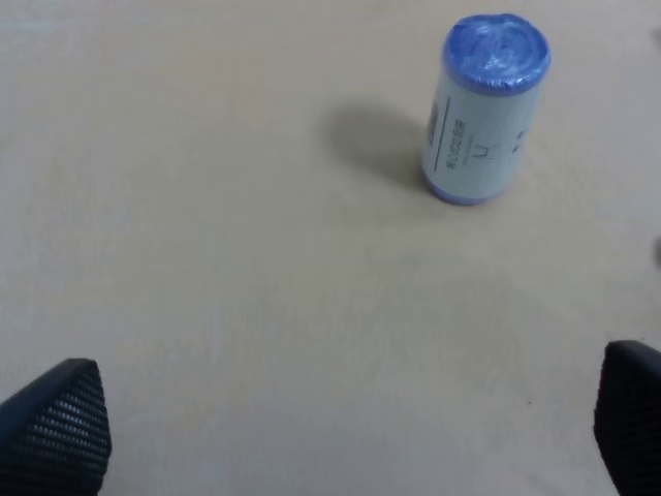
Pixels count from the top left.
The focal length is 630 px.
Must the end effector translate rightward to align with the can? Yes or no? yes
